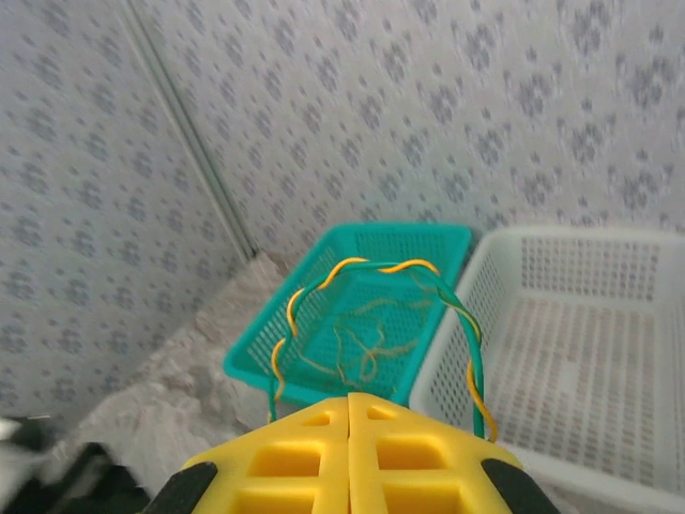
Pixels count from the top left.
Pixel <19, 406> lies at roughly 26.7 in from the camera.
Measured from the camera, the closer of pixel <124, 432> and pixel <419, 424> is pixel <419, 424>.
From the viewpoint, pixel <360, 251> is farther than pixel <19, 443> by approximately 23.5 in.
